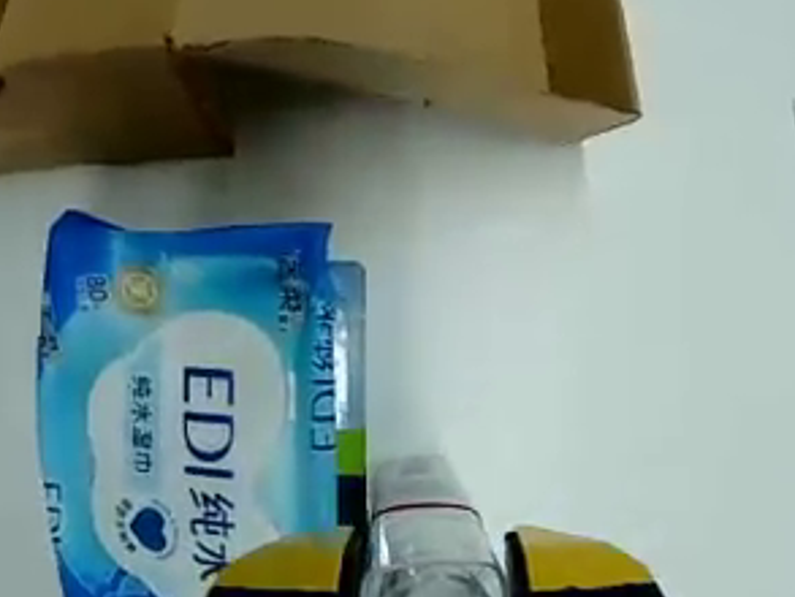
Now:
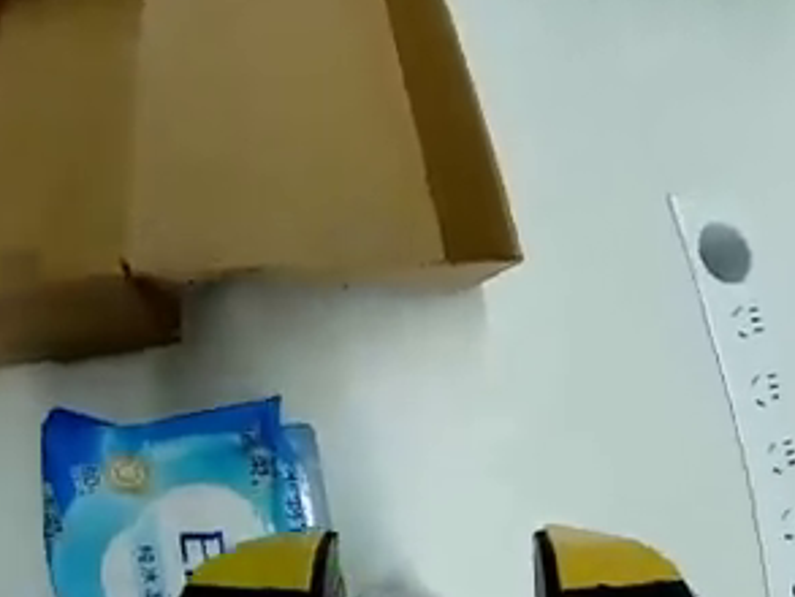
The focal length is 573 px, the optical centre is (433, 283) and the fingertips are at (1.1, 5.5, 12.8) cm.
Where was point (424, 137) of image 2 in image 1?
out of view
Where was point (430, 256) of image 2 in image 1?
[535, 85]
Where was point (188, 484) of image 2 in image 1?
[205, 311]
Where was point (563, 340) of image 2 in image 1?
[663, 225]
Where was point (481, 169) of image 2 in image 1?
[603, 8]
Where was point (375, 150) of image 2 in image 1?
out of view
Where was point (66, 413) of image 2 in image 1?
[80, 216]
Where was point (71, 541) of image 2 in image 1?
[64, 363]
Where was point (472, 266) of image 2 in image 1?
[581, 107]
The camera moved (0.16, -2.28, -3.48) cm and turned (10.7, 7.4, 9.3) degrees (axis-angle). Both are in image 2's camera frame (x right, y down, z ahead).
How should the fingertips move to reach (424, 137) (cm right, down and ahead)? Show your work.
Same point in image 1: out of view, so can't triangulate
Depth by eye ~ 29.5 cm
Right of the camera ~ -0.5 cm
Down from the camera ~ -7.7 cm
From the fingertips = (right, down, depth) - fingertips = (-0.5, -7.7, 29.5) - (1.1, 5.5, 12.8) = (-1.6, -13.2, 16.7) cm
Would the fingertips close on that exact spot? no
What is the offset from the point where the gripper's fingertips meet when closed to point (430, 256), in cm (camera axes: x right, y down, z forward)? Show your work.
Same point in image 1: (535, 85)
Lens distortion: too large to triangulate
Depth by eye ~ 27.4 cm
Right of the camera = (x - centre x) * depth / focal length = (430 - 433) * 27.4 / 573 = -0.1 cm
Down from the camera = (y - centre y) * depth / focal length = (256 - 283) * 27.4 / 573 = -1.3 cm
From the fingertips = (right, down, depth) - fingertips = (-0.1, -1.3, 27.4) - (1.1, 5.5, 12.8) = (-1.2, -6.8, 14.6) cm
Would the fingertips close on that exact spot? no
